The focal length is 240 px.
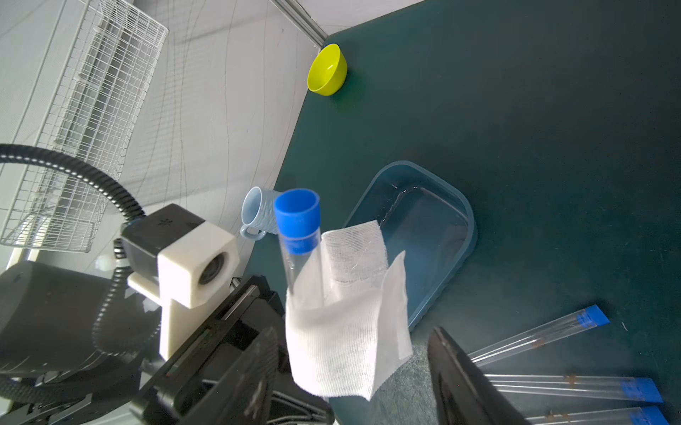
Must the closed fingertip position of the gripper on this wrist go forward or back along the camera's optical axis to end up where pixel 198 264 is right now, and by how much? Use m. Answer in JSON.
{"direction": "forward", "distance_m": 0.019}

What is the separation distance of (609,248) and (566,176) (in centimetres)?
7.9

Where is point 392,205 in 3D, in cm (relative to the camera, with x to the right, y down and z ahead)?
(7.6, -0.3, 40.0)

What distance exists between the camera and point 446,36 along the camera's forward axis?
1.415 feet

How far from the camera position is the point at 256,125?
649 millimetres

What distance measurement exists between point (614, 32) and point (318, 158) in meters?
0.50

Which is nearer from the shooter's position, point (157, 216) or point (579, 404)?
point (157, 216)

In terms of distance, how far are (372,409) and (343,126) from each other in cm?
49.6

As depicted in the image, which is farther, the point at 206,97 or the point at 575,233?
the point at 206,97

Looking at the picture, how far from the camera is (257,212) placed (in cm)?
58.1

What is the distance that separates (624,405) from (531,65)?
0.36 metres

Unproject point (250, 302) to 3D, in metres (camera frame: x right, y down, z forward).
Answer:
(-0.063, 0.058, 0.156)

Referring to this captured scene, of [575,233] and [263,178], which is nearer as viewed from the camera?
[575,233]

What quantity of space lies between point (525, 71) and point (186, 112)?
651 millimetres

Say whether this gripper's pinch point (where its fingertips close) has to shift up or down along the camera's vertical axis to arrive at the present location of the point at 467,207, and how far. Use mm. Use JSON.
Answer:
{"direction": "up", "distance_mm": 51}

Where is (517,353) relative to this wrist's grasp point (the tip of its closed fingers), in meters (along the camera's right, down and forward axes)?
(0.183, 0.096, 0.162)

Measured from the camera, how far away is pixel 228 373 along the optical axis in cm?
7.6

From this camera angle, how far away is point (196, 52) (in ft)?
1.74

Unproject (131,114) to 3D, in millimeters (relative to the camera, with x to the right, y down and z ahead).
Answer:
(-430, -174, 473)

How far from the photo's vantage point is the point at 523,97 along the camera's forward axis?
32.0cm

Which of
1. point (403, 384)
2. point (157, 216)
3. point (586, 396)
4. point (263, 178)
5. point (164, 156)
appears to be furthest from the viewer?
point (263, 178)

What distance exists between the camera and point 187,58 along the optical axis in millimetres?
523

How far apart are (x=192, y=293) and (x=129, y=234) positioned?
0.139ft

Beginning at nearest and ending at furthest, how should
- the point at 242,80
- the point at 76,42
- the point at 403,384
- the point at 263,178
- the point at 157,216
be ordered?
the point at 157,216
the point at 403,384
the point at 76,42
the point at 242,80
the point at 263,178

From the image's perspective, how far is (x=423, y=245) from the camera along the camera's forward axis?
353 mm

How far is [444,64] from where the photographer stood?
41.7cm

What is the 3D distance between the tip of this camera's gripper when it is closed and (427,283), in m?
0.27
